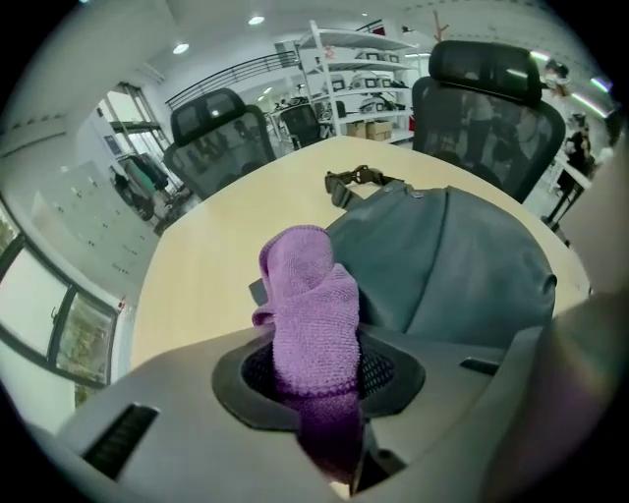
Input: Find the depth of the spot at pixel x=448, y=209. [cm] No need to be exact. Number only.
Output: 13
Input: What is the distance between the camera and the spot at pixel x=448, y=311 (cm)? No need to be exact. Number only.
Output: 7
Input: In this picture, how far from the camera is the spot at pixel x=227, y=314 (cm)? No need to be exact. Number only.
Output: 20
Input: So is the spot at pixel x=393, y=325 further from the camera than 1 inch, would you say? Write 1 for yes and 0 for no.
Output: 1
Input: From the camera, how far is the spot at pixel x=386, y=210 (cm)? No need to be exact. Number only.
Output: 19
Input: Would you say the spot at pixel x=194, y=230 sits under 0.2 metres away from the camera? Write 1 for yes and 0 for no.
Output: 0
